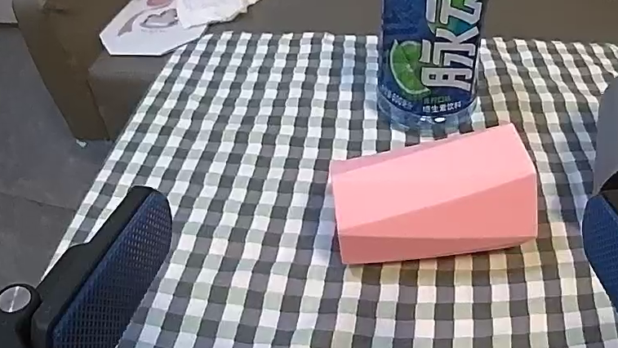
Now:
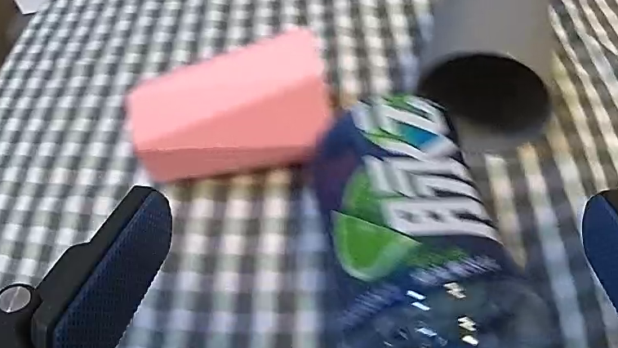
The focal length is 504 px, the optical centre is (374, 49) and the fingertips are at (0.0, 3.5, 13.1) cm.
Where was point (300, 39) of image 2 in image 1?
[509, 136]
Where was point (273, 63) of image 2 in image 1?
[485, 159]
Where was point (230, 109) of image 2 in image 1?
[444, 201]
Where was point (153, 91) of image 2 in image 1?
[356, 176]
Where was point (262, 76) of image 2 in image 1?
[477, 170]
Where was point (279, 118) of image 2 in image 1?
[490, 213]
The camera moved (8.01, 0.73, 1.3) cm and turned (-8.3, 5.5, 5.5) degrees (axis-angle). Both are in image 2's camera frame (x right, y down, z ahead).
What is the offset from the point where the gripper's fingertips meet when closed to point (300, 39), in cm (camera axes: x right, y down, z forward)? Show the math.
Same point in image 1: (509, 136)
Lens distortion: small
Without the rotation = (509, 136) rotated by (8.3, -5.5, -5.5) degrees = (461, 51)
Disparity in x = 461 - 300 = 161 px
Pixels from centre = 461 - 374 = 87 px
Depth = (focal length · move right - pixels from centre · move ahead) / disparity = (504 · 8.01 - 87 · 1.3) / 161 = (4037.04 - 113.1) / 161 = 3923.94 / 161 = 24.4 cm
Right of the camera = (x - centre x) · depth / focal length = (300 - 374) · 24.4 / 504 = -3.6 cm
Down from the camera = (y - centre y) · depth / focal length = (39 - 49) · 24.4 / 504 = -0.5 cm
Offset = (right, down, depth) - fingertips = (-3.6, -0.5, 24.4) - (0.0, 3.5, 13.1) = (-3.6, -4.0, 11.3) cm
Would closing now pinch that exact spot? no
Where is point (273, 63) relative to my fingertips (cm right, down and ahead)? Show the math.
Same point in image 1: (485, 159)
Lens distortion: small
Without the rotation = (485, 159) rotated by (8.3, -5.5, -5.5) degrees = (440, 75)
Disparity in x = 440 - 273 = 167 px
Pixels from centre = 440 - 374 = 66 px
Depth = (focal length · move right - pixels from centre · move ahead) / disparity = (504 · 8.01 - 66 · 1.3) / 167 = (4037.04 - 85.8) / 167 = 3951.24 / 167 = 23.7 cm
Right of the camera = (x - centre x) · depth / focal length = (273 - 374) · 23.7 / 504 = -4.7 cm
Down from the camera = (y - centre y) · depth / focal length = (63 - 49) · 23.7 / 504 = 0.7 cm
Offset = (right, down, depth) - fingertips = (-4.7, 0.7, 23.7) - (0.0, 3.5, 13.1) = (-4.7, -2.8, 10.6) cm
Would closing now pinch that exact spot? no
